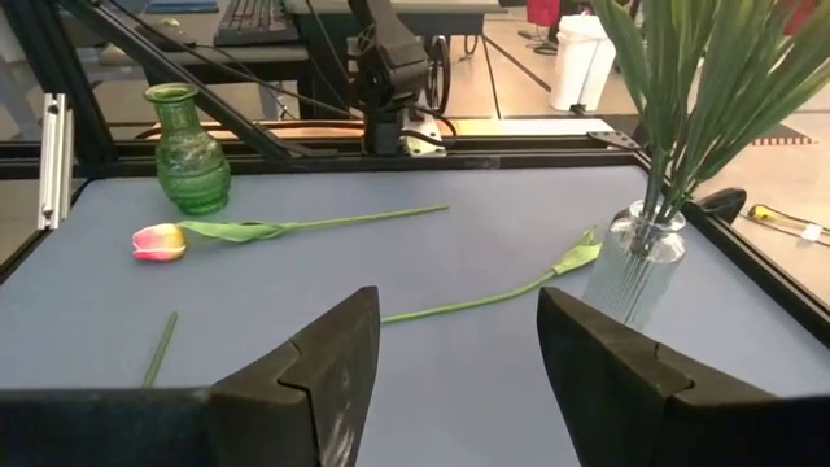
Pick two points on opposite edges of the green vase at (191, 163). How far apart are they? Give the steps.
True size ≈ 13.8 cm
Edges: (179, 83), (199, 213)
Apparent size = √((199 - 179)² + (213 - 83)²) = 132 px
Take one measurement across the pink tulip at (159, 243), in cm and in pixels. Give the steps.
True size ≈ 3.5 cm
Edges: (159, 225), (159, 261)
Apparent size = 261 - 225 = 36 px
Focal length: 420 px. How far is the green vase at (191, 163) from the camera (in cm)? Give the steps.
Depth = focal length × true size / apparent size = 420 × 13.8 / 132 = 43.9 cm
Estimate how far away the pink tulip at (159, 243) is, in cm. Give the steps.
Depth = focal length × true size / apparent size = 420 × 3.5 / 36 = 40.8 cm
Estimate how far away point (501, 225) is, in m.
0.48
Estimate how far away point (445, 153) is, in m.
0.58
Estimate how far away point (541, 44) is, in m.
4.19
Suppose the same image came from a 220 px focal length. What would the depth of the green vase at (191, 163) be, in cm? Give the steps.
Depth = focal length × true size / apparent size = 220 × 13.8 / 132 = 23.0 cm
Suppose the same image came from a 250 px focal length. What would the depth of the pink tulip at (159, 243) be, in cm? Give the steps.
Depth = focal length × true size / apparent size = 250 × 3.5 / 36 = 24.3 cm
